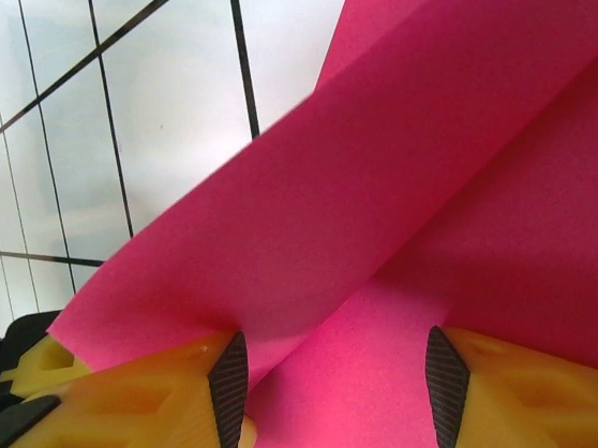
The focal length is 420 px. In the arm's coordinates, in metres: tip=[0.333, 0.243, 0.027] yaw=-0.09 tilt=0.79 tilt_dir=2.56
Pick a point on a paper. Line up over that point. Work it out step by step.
Paper: at (439, 131)
Spot straight below the gripper: (376, 329)
Error right in the picture ≈ 0.022 m
Error up in the picture ≈ 0.047 m
Picture right, in the arm's axes = (cos(yaw), sin(yaw)) = (cos(-0.09), sin(-0.09)) = (0.996, -0.090)
Picture up, in the arm's axes = (-sin(yaw), cos(yaw)) = (0.090, 0.996)
Move = error right × picture right + error up × picture up = 0.022 × (0.996, -0.090) + 0.047 × (0.090, 0.996) = (0.026, 0.045) m
Goal = tip + move = (0.333, 0.243) + (0.026, 0.045) = (0.359, 0.288) m
Distance to move = √(0.026² + 0.045²) = 0.052 m
Lined up to begin with (within 0.02 m)? 0.052 ≥ 0.02, so no
